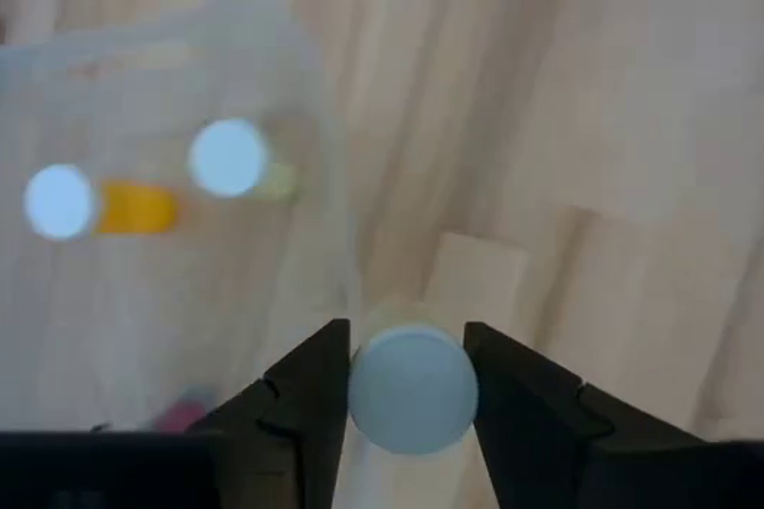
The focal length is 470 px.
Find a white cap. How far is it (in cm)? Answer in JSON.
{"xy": [411, 391], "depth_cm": 9.7}
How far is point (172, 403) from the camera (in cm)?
23.5
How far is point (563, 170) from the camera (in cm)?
21.6
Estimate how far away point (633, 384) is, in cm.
22.1
